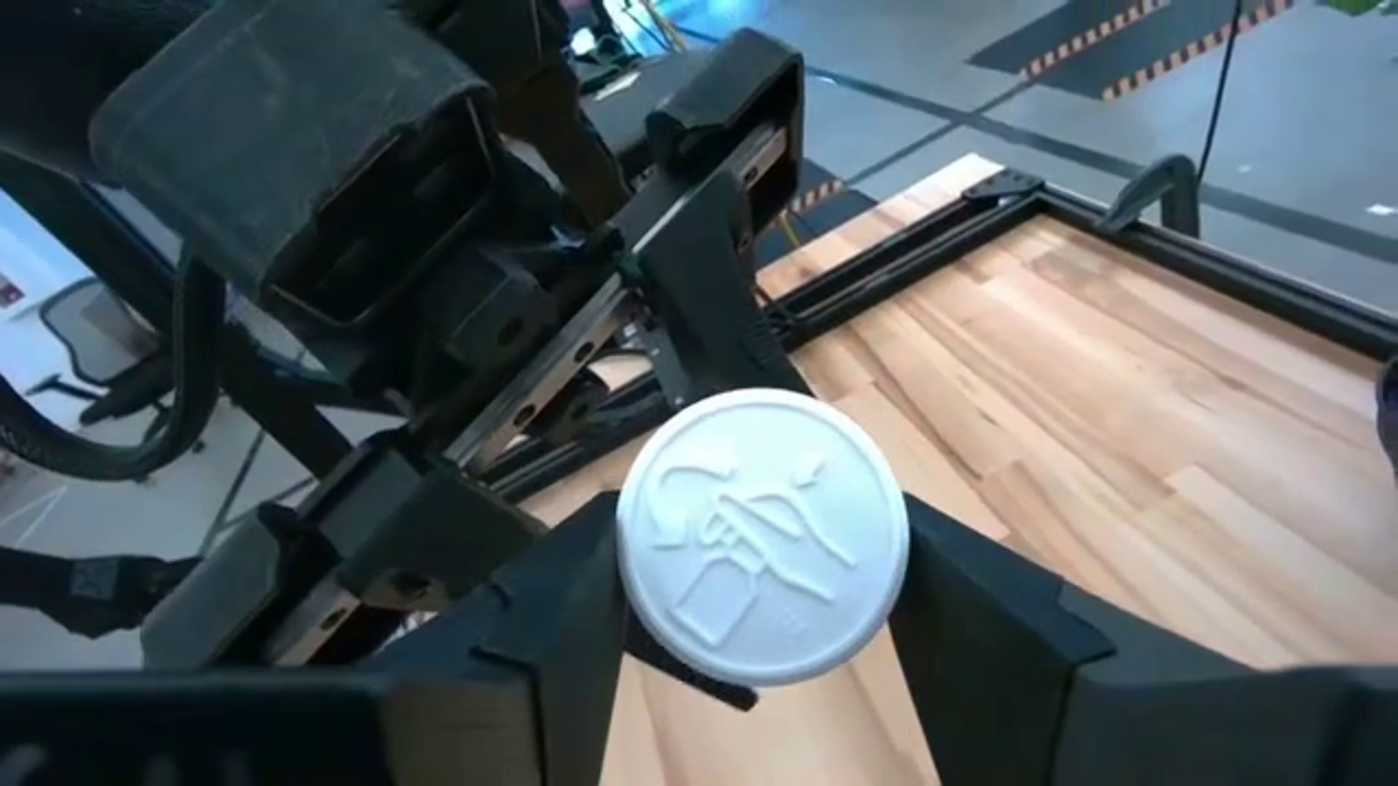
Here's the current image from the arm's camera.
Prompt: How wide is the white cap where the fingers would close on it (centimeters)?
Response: 3.6 centimeters

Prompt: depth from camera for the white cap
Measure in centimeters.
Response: 9.0 centimeters

